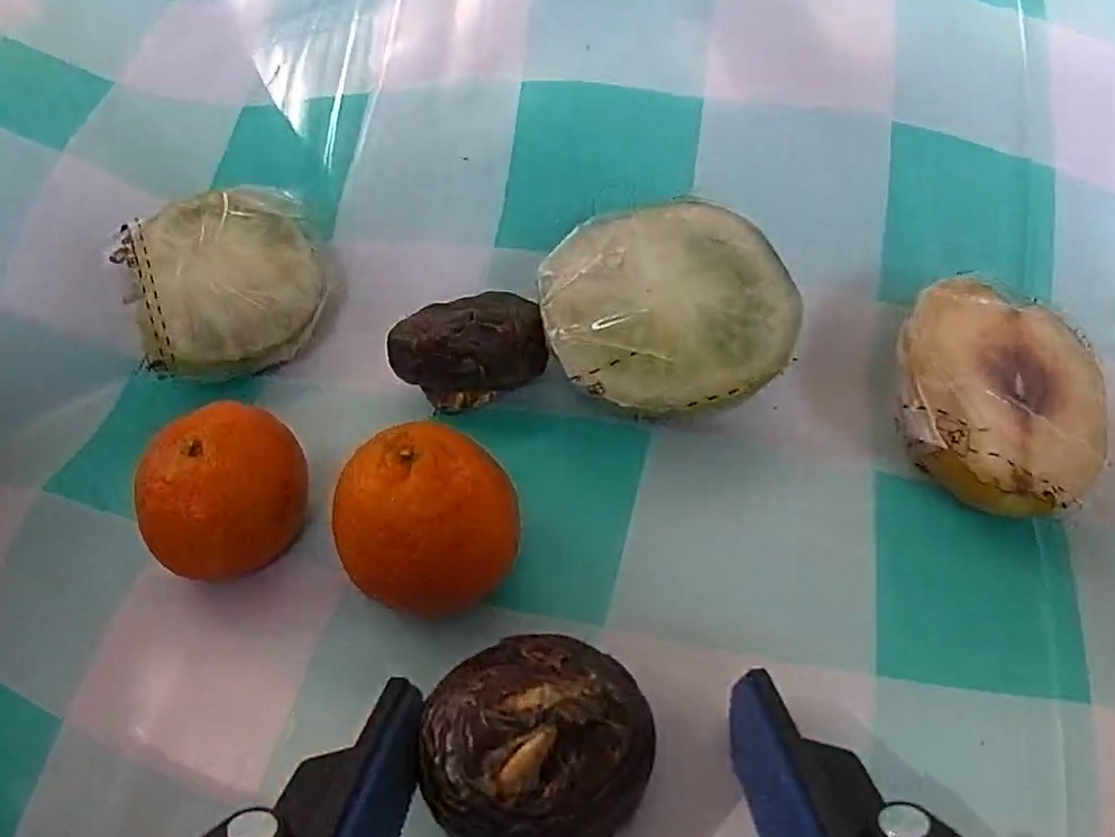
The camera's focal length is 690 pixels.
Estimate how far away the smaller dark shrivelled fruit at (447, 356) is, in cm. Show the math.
Physical span ≈ 3.8 cm
Endpoints: (392, 369), (545, 335)
Span in the image = √((545 - 392)² + (369 - 335)²) = 157 px
Depth = focal length · physical span / span in the image = 690 · 3.8 / 157 = 16.7 cm
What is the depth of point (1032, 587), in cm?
14.0
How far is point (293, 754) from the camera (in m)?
0.122
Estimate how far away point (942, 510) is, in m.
0.154
